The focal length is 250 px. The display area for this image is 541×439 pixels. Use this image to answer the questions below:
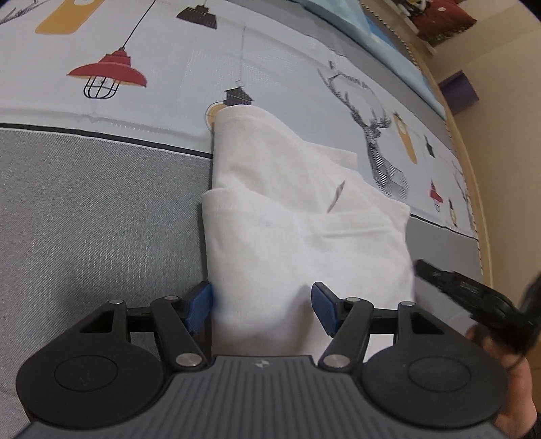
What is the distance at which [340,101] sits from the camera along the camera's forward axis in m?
0.340

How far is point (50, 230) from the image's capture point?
122mm

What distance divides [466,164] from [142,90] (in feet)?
3.467

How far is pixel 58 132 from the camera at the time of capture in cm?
13.4

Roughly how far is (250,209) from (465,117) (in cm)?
155.8

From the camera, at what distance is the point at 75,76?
14.5cm

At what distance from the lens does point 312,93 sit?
1.003 ft

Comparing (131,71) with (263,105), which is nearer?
(131,71)

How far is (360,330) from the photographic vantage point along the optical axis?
0.249 ft

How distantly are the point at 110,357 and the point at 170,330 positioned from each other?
2.3 cm

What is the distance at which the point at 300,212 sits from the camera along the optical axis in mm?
188

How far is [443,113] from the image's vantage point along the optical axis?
0.780 metres

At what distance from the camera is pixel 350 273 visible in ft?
0.595

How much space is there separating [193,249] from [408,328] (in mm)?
143

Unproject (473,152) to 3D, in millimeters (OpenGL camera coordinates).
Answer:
(1147, 406, -980)

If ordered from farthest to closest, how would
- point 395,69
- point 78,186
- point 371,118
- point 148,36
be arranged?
point 395,69 > point 371,118 > point 148,36 > point 78,186

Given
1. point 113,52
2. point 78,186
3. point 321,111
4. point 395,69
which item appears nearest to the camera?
point 78,186

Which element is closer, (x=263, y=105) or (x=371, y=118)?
(x=263, y=105)

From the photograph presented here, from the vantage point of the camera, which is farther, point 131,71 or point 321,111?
point 321,111

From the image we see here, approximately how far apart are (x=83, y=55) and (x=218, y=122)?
16.1 cm

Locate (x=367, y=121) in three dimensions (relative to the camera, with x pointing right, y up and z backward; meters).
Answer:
(0.172, 0.176, -0.369)

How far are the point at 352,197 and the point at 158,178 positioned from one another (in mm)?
161

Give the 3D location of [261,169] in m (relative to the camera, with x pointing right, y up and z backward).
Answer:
(-0.002, 0.042, -0.183)
